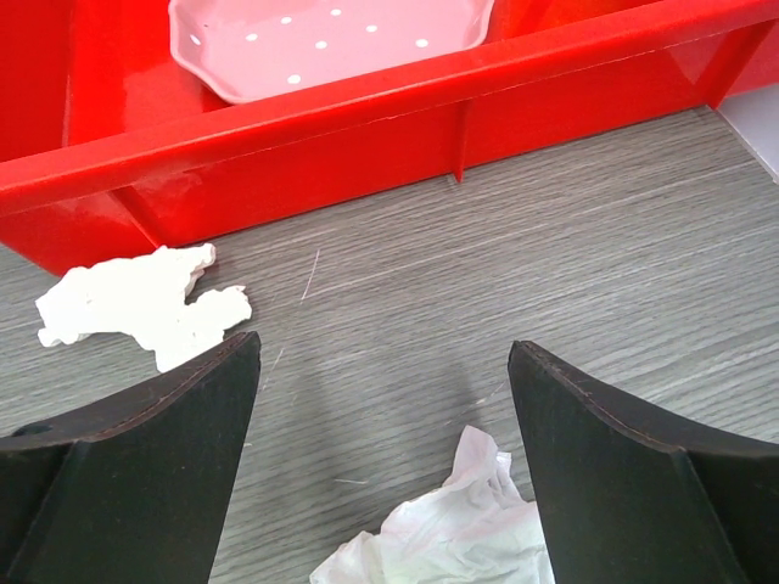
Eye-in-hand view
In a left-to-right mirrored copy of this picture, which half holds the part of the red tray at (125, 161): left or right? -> right
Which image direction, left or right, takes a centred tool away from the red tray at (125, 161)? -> right
